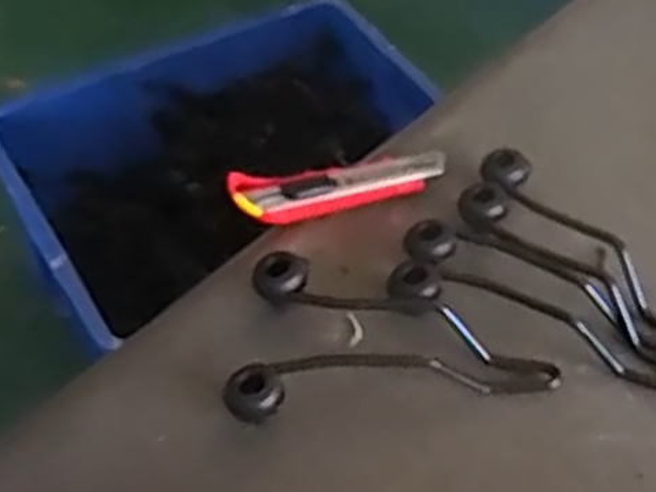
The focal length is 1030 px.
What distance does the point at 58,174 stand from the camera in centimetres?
155.3

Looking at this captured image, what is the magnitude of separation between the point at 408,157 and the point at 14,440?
32.7 centimetres

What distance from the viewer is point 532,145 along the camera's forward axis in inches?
29.64

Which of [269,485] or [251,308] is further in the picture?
[251,308]

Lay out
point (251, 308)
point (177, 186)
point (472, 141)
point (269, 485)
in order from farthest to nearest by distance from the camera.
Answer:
1. point (177, 186)
2. point (472, 141)
3. point (251, 308)
4. point (269, 485)

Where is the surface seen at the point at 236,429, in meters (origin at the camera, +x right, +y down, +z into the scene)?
(-0.053, 0.107, 0.612)

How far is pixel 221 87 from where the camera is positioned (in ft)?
5.26

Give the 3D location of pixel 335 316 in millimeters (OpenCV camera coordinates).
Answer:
(5, 45, 669)

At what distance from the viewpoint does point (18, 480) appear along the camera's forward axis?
0.59 meters

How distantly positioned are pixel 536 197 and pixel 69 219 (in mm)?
953

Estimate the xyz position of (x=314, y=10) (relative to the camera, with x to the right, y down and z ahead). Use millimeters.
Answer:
(-20, -365, 1599)

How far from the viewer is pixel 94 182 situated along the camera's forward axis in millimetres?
1547

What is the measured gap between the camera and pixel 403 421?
2.006 ft

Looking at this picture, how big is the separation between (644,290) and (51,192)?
1.09 m

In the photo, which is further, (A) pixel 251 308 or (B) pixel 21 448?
(A) pixel 251 308

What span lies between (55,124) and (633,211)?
39.94 inches

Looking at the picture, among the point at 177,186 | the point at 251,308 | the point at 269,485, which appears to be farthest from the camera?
the point at 177,186

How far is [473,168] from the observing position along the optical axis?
0.74 metres

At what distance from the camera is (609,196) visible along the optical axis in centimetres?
72.4

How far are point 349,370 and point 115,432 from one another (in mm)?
141

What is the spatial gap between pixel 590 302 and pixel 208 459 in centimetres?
26.3

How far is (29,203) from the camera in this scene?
4.491 feet

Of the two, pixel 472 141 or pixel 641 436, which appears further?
pixel 472 141
